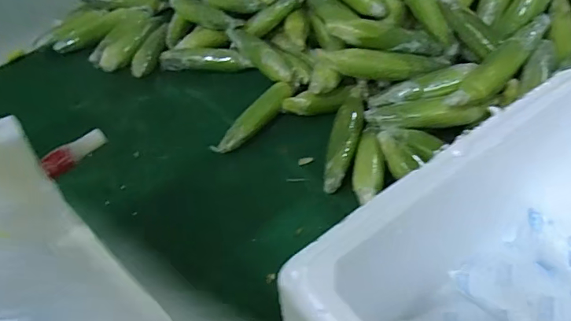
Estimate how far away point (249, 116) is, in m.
0.927
